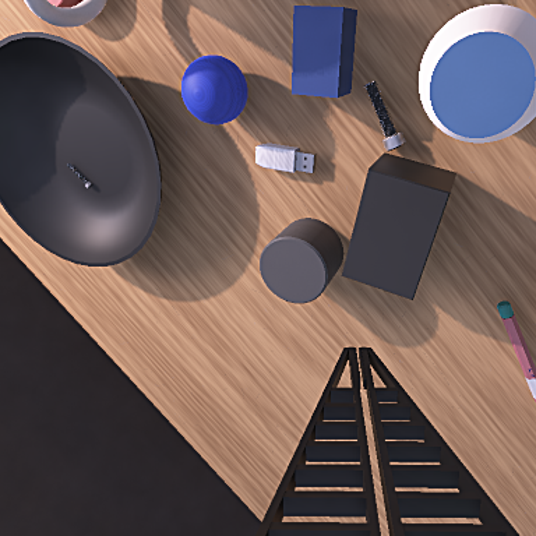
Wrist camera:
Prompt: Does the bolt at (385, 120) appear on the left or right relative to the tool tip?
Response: Right.

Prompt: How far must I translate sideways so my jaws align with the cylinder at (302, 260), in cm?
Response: Left 2.5 centimetres.

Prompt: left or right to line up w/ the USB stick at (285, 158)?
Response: Left.

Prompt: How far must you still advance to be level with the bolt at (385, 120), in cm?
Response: 13.4 centimetres.

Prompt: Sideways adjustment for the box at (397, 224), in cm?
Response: Right 2.8 centimetres.

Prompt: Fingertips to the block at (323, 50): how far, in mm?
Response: 166 millimetres.

